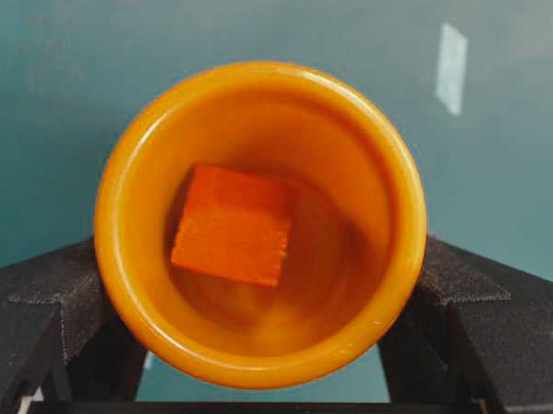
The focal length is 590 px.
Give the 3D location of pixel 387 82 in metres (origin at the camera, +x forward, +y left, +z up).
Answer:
(0.237, -0.045, 0.050)

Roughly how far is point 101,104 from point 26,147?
1.27 inches

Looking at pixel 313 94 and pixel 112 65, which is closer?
pixel 313 94

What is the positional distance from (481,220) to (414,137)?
4.3 cm

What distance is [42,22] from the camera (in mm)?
223

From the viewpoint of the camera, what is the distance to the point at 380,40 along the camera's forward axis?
0.238 meters

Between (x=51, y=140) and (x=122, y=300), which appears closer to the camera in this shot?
(x=122, y=300)

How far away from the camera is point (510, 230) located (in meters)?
0.238

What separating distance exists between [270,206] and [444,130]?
13.3cm

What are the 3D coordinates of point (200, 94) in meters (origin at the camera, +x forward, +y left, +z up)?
(0.113, 0.015, 0.022)

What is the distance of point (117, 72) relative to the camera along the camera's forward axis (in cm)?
22.5

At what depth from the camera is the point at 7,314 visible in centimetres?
9.4

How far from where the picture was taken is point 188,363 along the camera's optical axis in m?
0.105

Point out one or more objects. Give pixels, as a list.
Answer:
- block [234,224]

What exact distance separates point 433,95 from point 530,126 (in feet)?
0.139

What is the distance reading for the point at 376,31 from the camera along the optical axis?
23.9cm

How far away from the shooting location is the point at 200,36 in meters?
0.230
